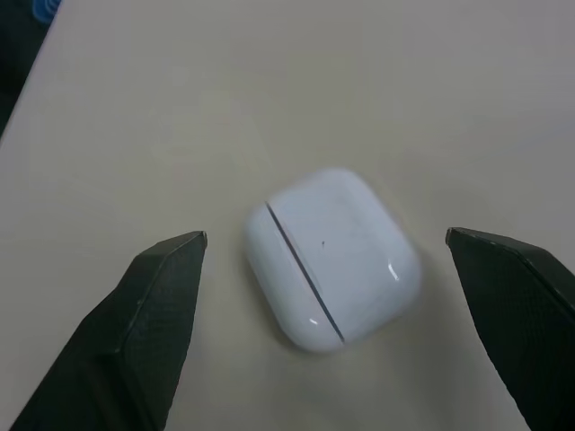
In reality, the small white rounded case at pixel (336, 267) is 42 mm wide.
